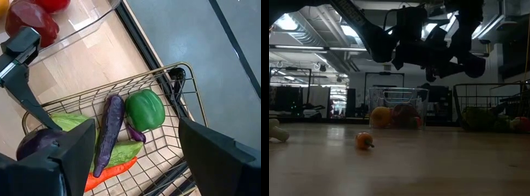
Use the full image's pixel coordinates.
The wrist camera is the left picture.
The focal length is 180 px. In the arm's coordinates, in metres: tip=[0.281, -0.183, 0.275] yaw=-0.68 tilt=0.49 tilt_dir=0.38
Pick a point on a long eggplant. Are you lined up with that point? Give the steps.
Long eggplant: at (110, 131)
Going straight down, the gripper lands at: (89, 114)
Gap right in the image ≈ 0.035 m
Gap up in the image ≈ -0.031 m
Image right, in the arm's axes = (cos(yaw), sin(yaw)) = (cos(-0.68), sin(-0.68)) = (0.778, -0.629)
Image up, in the arm's axes = (-sin(yaw), cos(yaw)) = (0.629, 0.778)
Move = gap right · image right + gap up · image up = 0.035 · (0.778, -0.629) + (-0.031) · (0.629, 0.778) = (0.008, -0.046) m
New position = tip + move = (0.281, -0.183) + (0.008, -0.046) = (0.289, -0.229) m
Length of the move = √(0.008² + (-0.046)²) = 0.047 m
Lined up (within 0.02 m)? 0.047 ≥ 0.02, so no
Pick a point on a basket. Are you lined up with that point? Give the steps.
Basket: at (184, 73)
Going straight down, the gripper lands at: (89, 114)
Gap right in the image ≈ 0.206 m
Gap up in the image ≈ 0.091 m
Image right, in the arm's axes = (cos(yaw), sin(yaw)) = (cos(-0.68), sin(-0.68)) = (0.778, -0.629)
Image up, in the arm's axes = (-sin(yaw), cos(yaw)) = (0.629, 0.778)
Move = gap right · image right + gap up · image up = 0.206 · (0.778, -0.629) + 0.091 · (0.629, 0.778) = (0.218, -0.059) m
New position = tip + move = (0.281, -0.183) + (0.218, -0.059) = (0.499, -0.242) m
Length of the move = √(0.218² + (-0.059)²) = 0.226 m
Lined up (within 0.02 m)? 0.226 ≥ 0.02, so no
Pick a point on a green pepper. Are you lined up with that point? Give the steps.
Green pepper: at (146, 110)
Going straight down, the gripper lands at: (89, 114)
Gap right in the image ≈ 0.099 m
Gap up in the image ≈ 0.008 m
Image right, in the arm's axes = (cos(yaw), sin(yaw)) = (cos(-0.68), sin(-0.68)) = (0.778, -0.629)
Image up, in the arm's axes = (-sin(yaw), cos(yaw)) = (0.629, 0.778)
Move = gap right · image right + gap up · image up = 0.099 · (0.778, -0.629) + 0.008 · (0.629, 0.778) = (0.082, -0.056) m
New position = tip + move = (0.281, -0.183) + (0.082, -0.056) = (0.363, -0.239) m
Length of the move = √(0.082² + (-0.056)²) = 0.099 m
Lined up (within 0.02 m)? 0.099 ≥ 0.02, so no
